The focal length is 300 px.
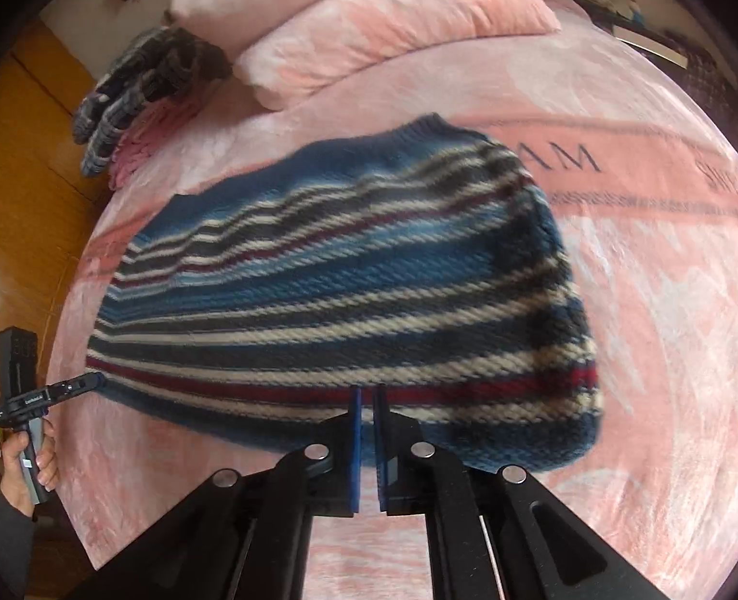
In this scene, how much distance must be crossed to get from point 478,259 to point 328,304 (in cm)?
8.9

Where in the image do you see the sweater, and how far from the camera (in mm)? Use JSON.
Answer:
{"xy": [340, 287], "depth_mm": 170}

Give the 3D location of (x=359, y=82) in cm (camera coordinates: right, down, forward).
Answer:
(-1.3, -34.0, 36.9)

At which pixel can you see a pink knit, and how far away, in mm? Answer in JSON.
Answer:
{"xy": [138, 143], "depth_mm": 602}

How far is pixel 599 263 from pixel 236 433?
0.266 m

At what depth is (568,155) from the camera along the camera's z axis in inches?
7.94

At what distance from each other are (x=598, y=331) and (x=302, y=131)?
38.9cm

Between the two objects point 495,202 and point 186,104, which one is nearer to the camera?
point 495,202

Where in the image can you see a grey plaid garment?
[138,90]

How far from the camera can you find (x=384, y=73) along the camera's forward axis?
0.364 m

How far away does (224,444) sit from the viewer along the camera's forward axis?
0.175 metres

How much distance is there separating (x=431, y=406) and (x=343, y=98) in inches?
16.44

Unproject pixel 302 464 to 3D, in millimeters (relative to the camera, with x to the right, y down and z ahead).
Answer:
(-17, 42, 67)

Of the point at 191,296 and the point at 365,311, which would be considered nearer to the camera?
the point at 365,311

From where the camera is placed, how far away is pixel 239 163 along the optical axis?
14.04 inches

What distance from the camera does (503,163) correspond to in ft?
0.564

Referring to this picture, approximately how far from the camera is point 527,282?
132 mm

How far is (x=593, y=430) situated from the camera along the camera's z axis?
0.310ft

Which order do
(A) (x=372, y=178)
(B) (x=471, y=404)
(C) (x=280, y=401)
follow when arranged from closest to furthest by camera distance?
(B) (x=471, y=404) → (C) (x=280, y=401) → (A) (x=372, y=178)

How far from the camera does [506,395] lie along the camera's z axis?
0.115 metres
